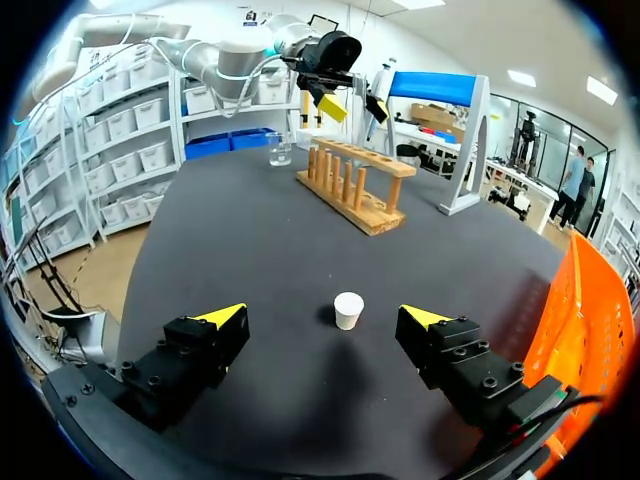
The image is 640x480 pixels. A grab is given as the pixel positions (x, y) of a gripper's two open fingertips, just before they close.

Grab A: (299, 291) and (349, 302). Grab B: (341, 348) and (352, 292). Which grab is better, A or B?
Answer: B

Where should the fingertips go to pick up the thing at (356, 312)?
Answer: [[319, 312], [373, 322]]

